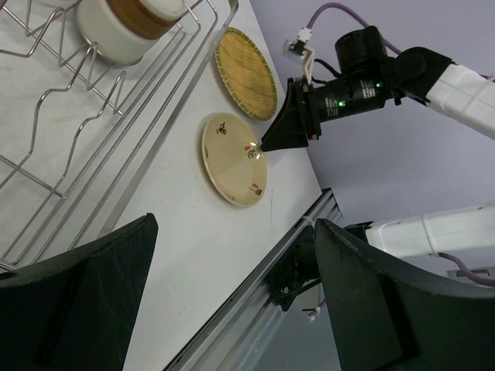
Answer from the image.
(1) The cream plate near (233, 156) stays put; if you carried the dish rack near (73, 164) there, would you move it right or left across the image?
Solution: right
(2) For reaching the cream plate near (233, 156), does the cup go up or down in the picture?
Solution: down
(3) The cup is where the cream plate near (233, 156) has to end up. Which way does it move, left or right?
Solution: left
(4) hey, quick one: if someone slid the cream plate near (233, 156) over to the cup, would it be getting closer to the camera or farther from it?
Solution: closer
(5) Does the dish rack near (73, 164) lie farther from the camera than the cream plate near (233, 156), or closer to it?
Solution: closer
(6) Compared to the dish rack near (73, 164), which way vertically is the cup in the image, down or up?
Solution: up
